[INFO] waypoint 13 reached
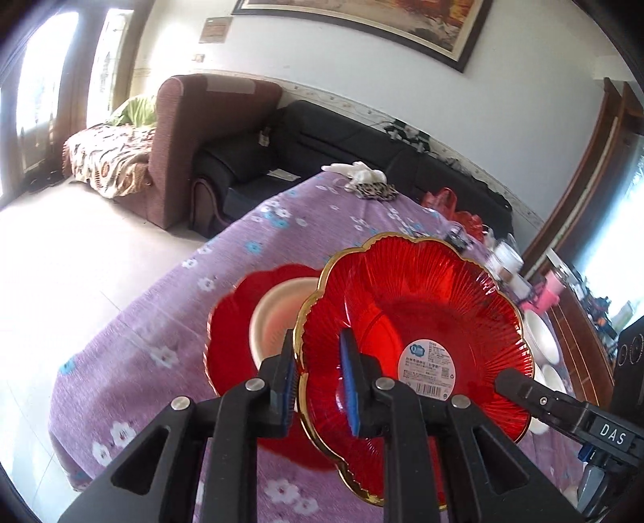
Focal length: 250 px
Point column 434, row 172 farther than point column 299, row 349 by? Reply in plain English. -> About 1286 mm.
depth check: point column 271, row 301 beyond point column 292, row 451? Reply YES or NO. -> YES.
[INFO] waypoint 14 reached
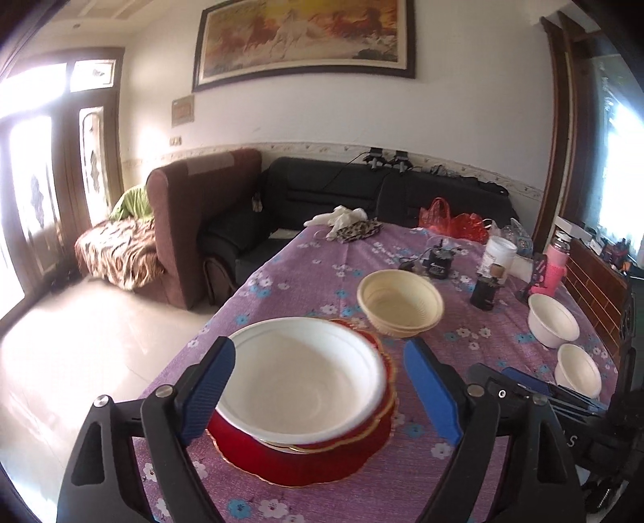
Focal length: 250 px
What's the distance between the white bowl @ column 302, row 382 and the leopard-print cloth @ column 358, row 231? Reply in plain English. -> About 533 mm, straight-line.
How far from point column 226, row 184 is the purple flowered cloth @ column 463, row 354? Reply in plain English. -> Approximately 1566 mm.
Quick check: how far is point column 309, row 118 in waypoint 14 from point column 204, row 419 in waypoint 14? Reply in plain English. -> 1970 mm
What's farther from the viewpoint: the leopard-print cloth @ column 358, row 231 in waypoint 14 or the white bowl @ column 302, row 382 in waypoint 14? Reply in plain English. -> It would be the leopard-print cloth.
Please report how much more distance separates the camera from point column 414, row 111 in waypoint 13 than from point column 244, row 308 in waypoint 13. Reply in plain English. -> Point column 414, row 111 in waypoint 13 sits 1172 mm further back.
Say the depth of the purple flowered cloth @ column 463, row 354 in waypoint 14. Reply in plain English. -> I'd estimate 338 mm.
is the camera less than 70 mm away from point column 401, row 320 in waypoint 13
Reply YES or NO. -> NO.
